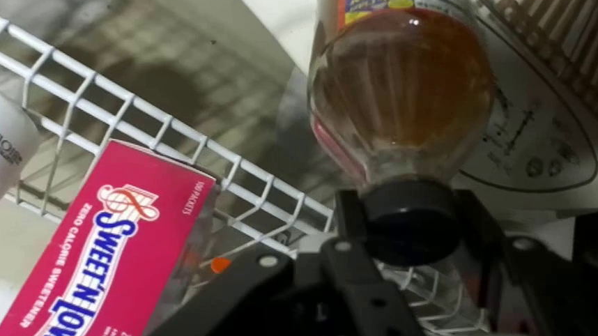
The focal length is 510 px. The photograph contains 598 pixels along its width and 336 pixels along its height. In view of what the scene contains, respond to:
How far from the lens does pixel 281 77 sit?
788mm

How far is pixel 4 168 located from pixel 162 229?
10.8 cm

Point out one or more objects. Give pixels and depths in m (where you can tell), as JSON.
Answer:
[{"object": "pink box", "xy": [103, 269], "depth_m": 0.261}, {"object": "white wire shelf", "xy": [95, 101]}]

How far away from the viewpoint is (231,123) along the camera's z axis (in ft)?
2.388

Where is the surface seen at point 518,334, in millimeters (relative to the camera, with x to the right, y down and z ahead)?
(46, 35, 107)

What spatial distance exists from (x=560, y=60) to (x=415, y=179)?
13.92 inches

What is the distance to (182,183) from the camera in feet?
0.971

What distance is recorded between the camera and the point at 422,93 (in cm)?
18.3

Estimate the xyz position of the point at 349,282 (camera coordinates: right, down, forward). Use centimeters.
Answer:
(1.0, 2.4, 10.5)

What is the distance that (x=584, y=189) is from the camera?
1.878ft

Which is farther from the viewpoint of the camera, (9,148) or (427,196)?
(9,148)

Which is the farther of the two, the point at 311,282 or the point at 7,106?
the point at 7,106

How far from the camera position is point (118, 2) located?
700 mm

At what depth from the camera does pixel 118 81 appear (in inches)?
26.41

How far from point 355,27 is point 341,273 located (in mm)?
110

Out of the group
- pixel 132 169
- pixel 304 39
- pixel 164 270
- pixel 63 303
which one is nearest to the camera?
pixel 63 303

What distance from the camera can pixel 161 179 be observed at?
29.3 centimetres
